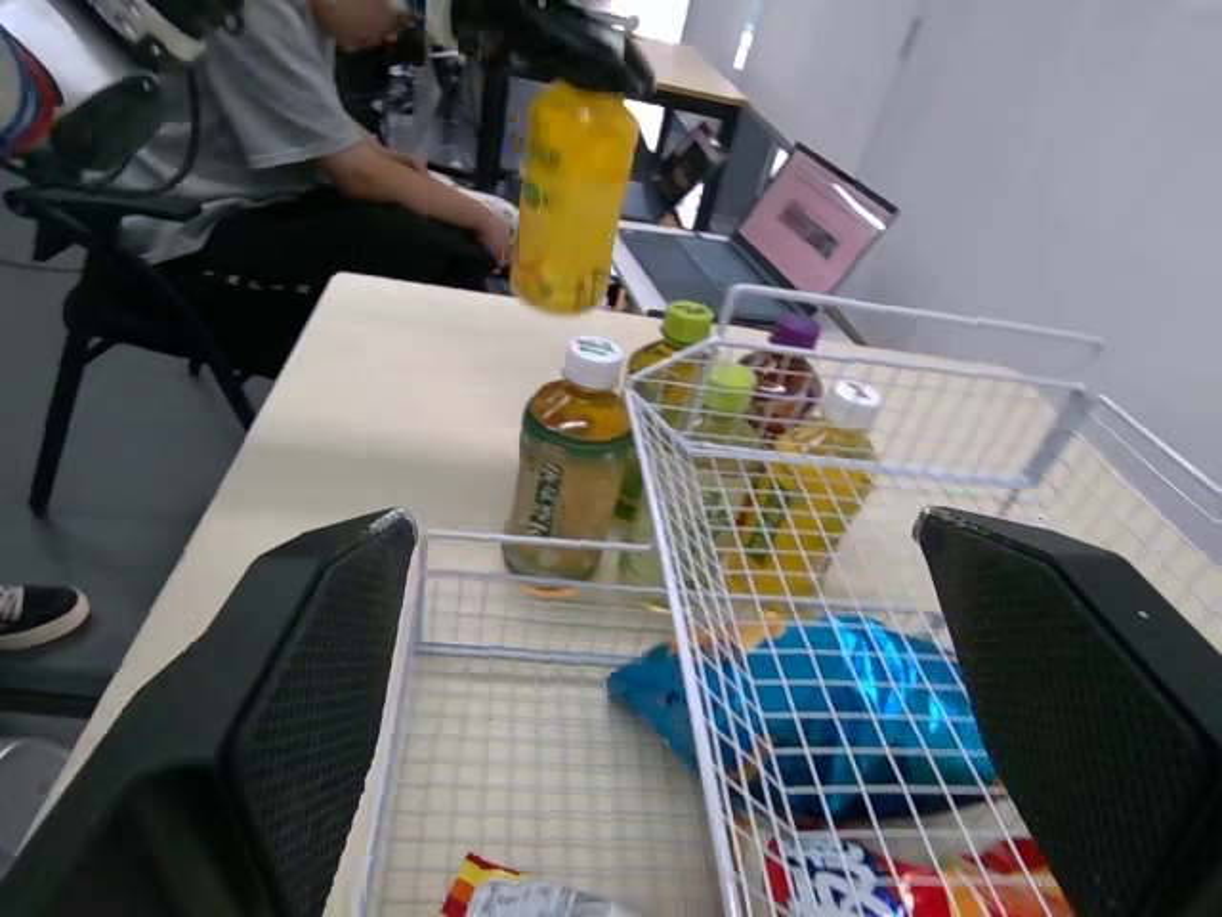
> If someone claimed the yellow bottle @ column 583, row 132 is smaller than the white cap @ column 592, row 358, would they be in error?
Yes
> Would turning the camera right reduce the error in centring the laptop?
Yes
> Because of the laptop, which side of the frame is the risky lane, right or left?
Right
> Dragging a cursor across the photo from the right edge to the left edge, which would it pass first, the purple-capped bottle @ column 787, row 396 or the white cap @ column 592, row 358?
The purple-capped bottle
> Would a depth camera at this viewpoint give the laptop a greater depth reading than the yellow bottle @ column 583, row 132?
Yes
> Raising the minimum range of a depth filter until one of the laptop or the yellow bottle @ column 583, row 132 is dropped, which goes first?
The yellow bottle
